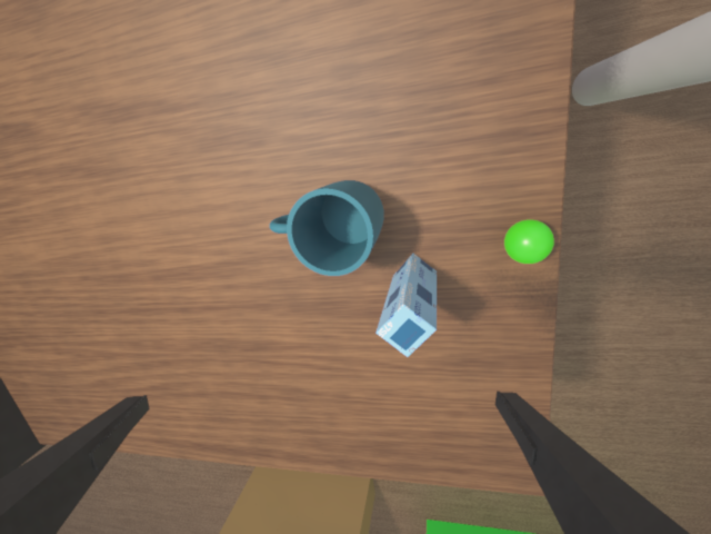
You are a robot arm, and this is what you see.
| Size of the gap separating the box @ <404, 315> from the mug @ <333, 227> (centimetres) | 4 |
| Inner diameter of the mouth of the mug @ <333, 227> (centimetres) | 7 |
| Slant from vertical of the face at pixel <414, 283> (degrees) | 0 |
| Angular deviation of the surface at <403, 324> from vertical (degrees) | 90 |
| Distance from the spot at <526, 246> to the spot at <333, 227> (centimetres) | 20 |
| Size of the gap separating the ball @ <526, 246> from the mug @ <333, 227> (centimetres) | 13 |
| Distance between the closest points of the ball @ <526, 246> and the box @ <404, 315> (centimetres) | 8 |
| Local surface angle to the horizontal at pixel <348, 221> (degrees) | 0 |
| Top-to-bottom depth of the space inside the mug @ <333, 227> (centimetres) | 8 |
